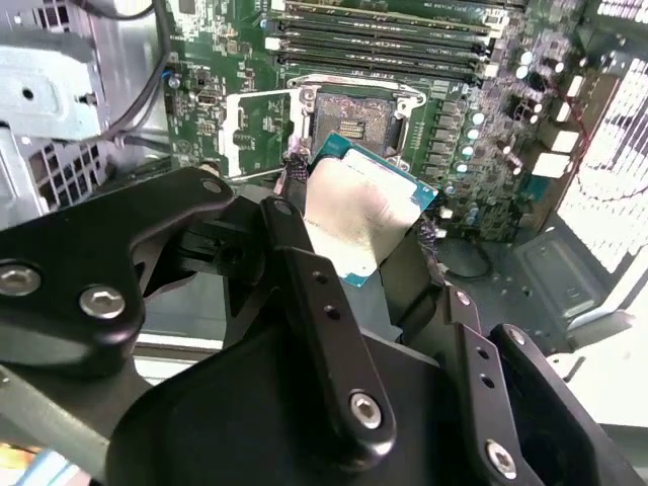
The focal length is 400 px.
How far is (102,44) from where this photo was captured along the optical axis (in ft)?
0.96

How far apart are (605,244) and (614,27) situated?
0.13 metres

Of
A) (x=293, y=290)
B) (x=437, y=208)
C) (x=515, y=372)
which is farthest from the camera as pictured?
(x=437, y=208)

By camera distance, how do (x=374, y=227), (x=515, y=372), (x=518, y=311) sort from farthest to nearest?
(x=518, y=311) > (x=374, y=227) > (x=515, y=372)

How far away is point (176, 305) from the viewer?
0.26 metres

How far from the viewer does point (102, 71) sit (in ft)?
1.00

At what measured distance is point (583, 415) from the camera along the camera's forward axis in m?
0.09

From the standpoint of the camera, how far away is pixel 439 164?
0.33m

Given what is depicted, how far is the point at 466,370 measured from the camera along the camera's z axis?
8.4 centimetres

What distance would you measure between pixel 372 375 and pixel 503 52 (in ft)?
0.93

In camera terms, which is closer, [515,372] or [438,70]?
[515,372]

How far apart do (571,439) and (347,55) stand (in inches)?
10.31

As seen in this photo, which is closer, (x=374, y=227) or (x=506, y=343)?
(x=506, y=343)

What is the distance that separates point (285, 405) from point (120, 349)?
2.7 centimetres

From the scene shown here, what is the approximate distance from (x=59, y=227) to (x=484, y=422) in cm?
8.3

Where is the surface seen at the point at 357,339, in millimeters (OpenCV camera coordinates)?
(7, 18, 75)

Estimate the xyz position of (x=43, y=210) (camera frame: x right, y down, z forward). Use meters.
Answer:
(-0.188, -0.021, 0.268)

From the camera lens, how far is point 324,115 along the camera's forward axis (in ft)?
0.99

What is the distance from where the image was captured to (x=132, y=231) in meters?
0.08

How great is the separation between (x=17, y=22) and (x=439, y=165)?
29.4 cm

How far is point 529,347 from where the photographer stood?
4.24 inches

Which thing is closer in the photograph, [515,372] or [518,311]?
[515,372]

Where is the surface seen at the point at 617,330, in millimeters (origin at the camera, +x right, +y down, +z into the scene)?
(170, 52, 228)
